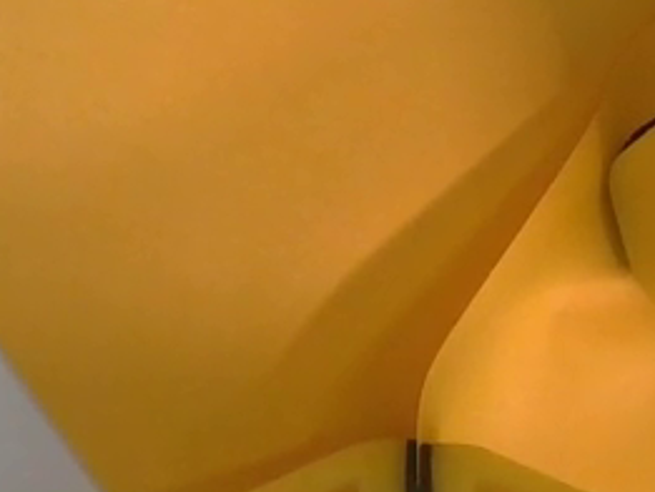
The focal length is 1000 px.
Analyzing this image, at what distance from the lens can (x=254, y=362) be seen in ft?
0.32

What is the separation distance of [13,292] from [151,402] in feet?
0.05

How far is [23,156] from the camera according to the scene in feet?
0.30

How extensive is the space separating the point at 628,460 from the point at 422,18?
5.1 centimetres

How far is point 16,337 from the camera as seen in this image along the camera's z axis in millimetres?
92

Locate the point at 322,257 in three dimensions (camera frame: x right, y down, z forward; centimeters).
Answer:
(0.0, 0.1, 9.9)

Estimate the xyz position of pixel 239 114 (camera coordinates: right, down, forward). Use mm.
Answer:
(-8, -13, 97)

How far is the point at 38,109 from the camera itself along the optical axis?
0.09 meters

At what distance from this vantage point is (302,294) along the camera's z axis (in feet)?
0.32

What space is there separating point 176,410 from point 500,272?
0.114 feet

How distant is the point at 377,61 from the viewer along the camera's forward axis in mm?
100

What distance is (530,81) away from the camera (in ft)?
0.34

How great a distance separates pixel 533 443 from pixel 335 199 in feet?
0.10

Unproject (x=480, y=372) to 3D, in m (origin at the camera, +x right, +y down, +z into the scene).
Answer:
(0.016, 0.013, 0.101)

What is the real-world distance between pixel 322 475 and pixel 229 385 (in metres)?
0.01

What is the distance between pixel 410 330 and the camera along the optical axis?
101 mm

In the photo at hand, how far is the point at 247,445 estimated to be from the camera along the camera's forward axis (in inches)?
3.81
